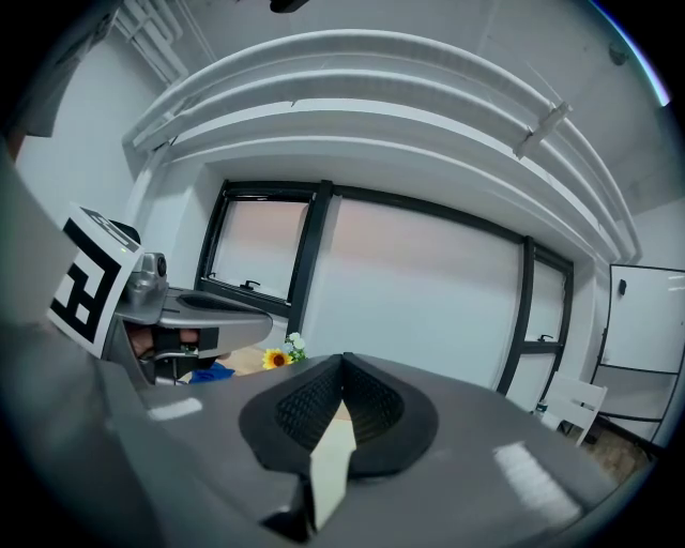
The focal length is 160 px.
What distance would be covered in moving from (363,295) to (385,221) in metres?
0.523

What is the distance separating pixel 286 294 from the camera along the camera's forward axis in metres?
1.056

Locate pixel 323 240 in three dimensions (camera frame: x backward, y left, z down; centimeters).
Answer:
(-105.4, 13.6, -22.8)

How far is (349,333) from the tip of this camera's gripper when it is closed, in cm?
95.0

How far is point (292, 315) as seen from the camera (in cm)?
94.3

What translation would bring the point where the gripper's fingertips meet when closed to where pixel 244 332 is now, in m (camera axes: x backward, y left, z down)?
(-0.006, 0.072, -0.007)

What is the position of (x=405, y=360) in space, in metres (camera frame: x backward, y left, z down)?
(-0.952, -0.404, 0.568)

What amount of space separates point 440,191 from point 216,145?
161.9 centimetres

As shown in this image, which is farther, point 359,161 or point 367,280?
point 367,280

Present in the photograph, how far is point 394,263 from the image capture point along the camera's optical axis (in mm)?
1011

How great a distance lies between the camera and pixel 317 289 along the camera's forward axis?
1.038 m

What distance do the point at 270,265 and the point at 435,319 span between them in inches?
46.50

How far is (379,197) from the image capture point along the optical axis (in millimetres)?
1005

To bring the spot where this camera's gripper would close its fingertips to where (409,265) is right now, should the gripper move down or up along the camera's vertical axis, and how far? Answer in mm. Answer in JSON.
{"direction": "up", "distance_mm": 108}

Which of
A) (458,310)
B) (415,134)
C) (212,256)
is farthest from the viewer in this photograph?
(212,256)

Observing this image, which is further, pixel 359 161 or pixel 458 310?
pixel 458 310

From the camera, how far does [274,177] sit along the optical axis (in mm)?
1002

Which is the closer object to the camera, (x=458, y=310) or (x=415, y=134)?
(x=415, y=134)

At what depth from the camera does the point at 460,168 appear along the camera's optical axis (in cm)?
69.1

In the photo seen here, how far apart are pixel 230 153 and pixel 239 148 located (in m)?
0.070

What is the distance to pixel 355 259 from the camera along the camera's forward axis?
103.2 cm

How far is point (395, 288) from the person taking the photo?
0.998m

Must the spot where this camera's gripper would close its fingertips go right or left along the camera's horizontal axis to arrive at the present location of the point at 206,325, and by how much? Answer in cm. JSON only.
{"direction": "left", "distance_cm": 8.7}

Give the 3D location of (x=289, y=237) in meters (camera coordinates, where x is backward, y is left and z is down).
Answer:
(-1.063, 0.377, -0.258)

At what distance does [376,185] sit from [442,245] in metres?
0.602

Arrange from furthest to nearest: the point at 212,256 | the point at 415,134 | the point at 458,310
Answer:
the point at 212,256 → the point at 458,310 → the point at 415,134

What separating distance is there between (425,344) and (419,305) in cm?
26.7
